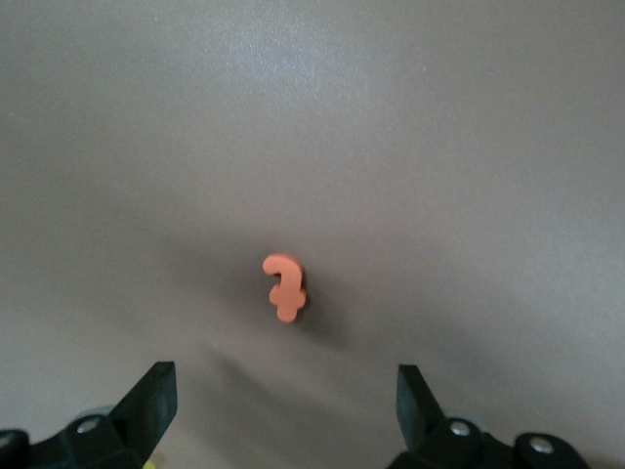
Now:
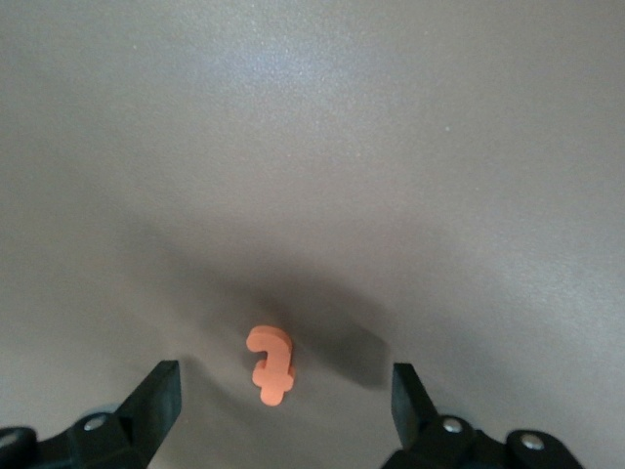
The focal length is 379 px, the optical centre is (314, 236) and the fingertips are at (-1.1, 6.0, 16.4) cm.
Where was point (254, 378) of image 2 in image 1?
[271, 298]
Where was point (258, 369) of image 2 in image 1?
[274, 290]
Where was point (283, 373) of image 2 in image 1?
[296, 292]
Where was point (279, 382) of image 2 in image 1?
[293, 300]
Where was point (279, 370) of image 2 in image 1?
[292, 289]
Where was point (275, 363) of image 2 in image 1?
[288, 283]
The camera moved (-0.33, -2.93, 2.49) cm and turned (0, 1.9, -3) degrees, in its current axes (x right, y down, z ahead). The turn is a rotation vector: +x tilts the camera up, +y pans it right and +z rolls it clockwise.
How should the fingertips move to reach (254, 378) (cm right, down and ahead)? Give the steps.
In image 1: (271, 298)
Lens distortion: small
Without the rotation = (271, 298) rotated by (0, -1.9, 3) degrees = (255, 296)
Shift in y = 296 - 378 = -82 px
Pixels from centre = 296 - 236 = 60 px
Depth = (focal length * move down - pixels from centre * move ahead) / shift = (379 * (-2.93) - 60 * 2.49) / (-82) = (-1110.47 - 149.4) / (-82) = -1259.87 / (-82) = 15.4 cm
Right of the camera = (x - centre x) * depth / focal length = (254 - 314) * 15.4 / 379 = -2.4 cm
Down from the camera = (y - centre y) * depth / focal length = (378 - 236) * 15.4 / 379 = 5.8 cm
From the fingertips = (right, down, depth) - fingertips = (-2.4, 5.8, 15.4) - (-1.1, 6.0, 16.4) = (-1.3, -0.2, -1.0) cm
Is that point where the fingertips would close? yes
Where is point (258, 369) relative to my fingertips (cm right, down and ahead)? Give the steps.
In image 1: (274, 290)
Lens distortion: small
Without the rotation = (274, 290) rotated by (0, -1.9, 3) degrees = (258, 288)
Shift in y = 288 - 369 = -81 px
Pixels from centre = 288 - 236 = 52 px
Depth = (focal length * move down - pixels from centre * move ahead) / shift = (379 * (-2.93) - 52 * 2.49) / (-81) = (-1110.47 - 129.48) / (-81) = -1239.95 / (-81) = 15.3 cm
Right of the camera = (x - centre x) * depth / focal length = (258 - 314) * 15.3 / 379 = -2.3 cm
Down from the camera = (y - centre y) * depth / focal length = (369 - 236) * 15.3 / 379 = 5.4 cm
From the fingertips = (right, down, depth) - fingertips = (-2.3, 5.4, 15.3) - (-1.1, 6.0, 16.4) = (-1.2, -0.6, -1.1) cm
Is that point where the fingertips would close? yes
